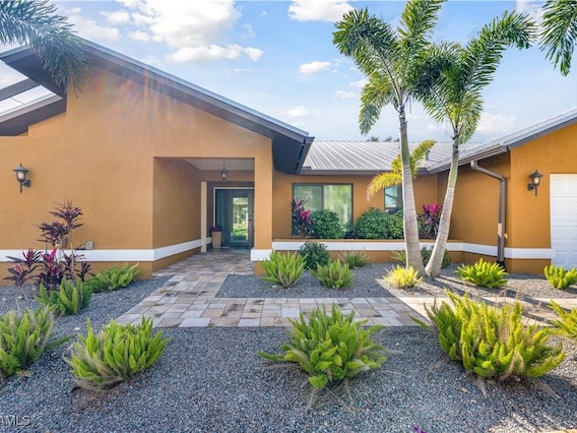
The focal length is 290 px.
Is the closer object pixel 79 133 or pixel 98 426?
pixel 98 426

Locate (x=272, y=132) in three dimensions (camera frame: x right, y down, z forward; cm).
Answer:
(-36, -189, 644)

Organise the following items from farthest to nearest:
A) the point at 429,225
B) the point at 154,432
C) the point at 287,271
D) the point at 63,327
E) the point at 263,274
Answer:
the point at 429,225
the point at 263,274
the point at 287,271
the point at 63,327
the point at 154,432

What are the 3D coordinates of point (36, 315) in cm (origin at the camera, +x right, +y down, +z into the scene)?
(-278, 109, 312)

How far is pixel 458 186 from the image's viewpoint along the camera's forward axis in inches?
365

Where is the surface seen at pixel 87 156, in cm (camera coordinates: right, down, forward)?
(-452, -136, 638)

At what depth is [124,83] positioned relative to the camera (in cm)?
648

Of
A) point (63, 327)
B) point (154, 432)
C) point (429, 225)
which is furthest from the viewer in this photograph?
point (429, 225)

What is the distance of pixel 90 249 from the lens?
634 centimetres

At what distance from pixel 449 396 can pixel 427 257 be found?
6.09 m

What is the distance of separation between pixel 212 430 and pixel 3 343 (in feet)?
7.52

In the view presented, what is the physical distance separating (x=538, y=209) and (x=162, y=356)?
878 cm

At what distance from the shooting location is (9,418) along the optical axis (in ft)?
7.32

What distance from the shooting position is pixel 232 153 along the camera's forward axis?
6.54 metres

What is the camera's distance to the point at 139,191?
21.2 feet

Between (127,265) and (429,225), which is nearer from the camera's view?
(127,265)

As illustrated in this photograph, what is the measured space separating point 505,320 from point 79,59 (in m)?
7.93

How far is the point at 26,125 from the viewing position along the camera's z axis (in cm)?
735

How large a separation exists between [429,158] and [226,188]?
27.2ft

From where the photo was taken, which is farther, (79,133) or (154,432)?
(79,133)

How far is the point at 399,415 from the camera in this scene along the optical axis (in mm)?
2222

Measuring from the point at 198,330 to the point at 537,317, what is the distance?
4675 millimetres

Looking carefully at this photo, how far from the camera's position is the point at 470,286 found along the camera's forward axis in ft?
19.2
